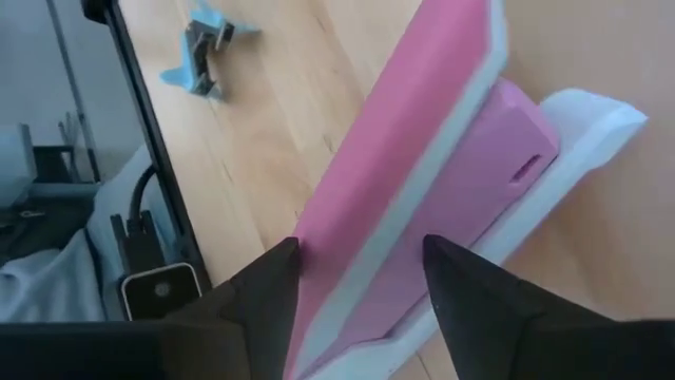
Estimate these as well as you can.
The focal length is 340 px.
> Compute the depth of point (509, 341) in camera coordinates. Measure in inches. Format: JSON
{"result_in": 2.6}
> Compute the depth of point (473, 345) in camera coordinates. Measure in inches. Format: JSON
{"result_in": 3.1}
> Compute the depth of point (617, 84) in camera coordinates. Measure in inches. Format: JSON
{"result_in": 3.9}
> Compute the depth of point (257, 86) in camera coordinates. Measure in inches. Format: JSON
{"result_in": 6.3}
